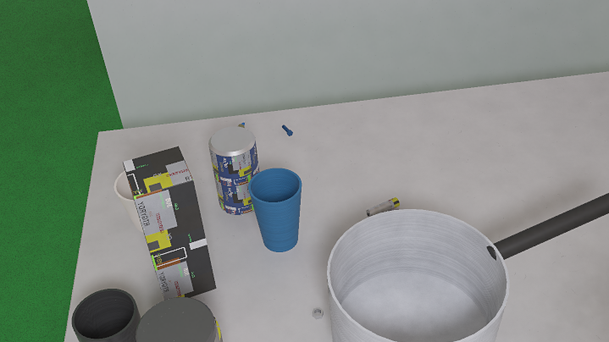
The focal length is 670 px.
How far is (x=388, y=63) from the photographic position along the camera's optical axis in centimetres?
143.4

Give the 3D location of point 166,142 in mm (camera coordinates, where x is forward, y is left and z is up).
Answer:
(1132, 235, 48)

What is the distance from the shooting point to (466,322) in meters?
0.825

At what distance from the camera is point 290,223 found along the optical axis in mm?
895

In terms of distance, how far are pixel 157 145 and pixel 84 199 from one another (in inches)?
37.63

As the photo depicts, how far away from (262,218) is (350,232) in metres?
0.140

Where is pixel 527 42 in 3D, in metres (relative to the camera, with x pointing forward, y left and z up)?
(1.447, -0.478, 0.276)

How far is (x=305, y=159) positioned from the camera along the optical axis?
108.1 centimetres

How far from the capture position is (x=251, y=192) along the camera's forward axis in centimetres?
87.4

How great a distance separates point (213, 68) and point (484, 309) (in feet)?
2.601

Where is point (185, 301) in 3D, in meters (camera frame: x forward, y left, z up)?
(0.699, 0.126, -0.138)

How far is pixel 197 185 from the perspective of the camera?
1.045 m

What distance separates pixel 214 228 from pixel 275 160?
0.562ft

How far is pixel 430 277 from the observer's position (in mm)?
880

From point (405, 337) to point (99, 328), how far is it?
37.9cm

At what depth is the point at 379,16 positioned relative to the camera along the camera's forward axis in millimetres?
1358

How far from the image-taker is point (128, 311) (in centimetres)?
82.0

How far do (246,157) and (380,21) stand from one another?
1.898ft
